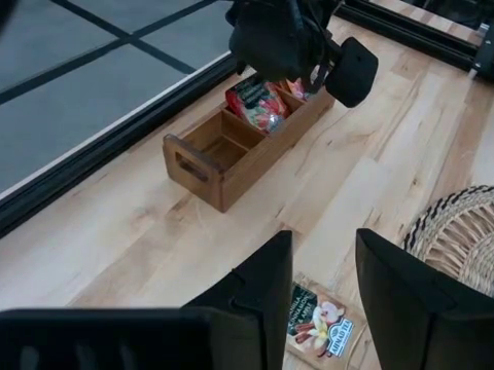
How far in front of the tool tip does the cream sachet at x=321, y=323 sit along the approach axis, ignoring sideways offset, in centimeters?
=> Measured along the approach axis, the fingertips are short of the cream sachet at x=321, y=323 by 12.3 centimeters.
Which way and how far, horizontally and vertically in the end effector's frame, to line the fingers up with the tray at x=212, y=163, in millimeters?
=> Aligning the claw with the tray at x=212, y=163 in the gripper's frame takes 86 millimeters left and 26 millimeters down.
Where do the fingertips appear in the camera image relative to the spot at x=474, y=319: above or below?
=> In the camera image, the fingertips are above the spot at x=474, y=319.
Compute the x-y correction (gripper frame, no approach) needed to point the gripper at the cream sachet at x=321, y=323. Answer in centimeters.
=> The sideways and vertical offset from the gripper's axis to the cream sachet at x=321, y=323 is 1.0 centimeters right and 14.3 centimeters down.
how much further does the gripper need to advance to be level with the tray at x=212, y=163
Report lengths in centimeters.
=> Along the tool axis, the tray at x=212, y=163 sits beyond the tool tip by 19.0 centimeters.
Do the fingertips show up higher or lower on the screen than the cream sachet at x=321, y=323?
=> The fingertips are higher in the photo.
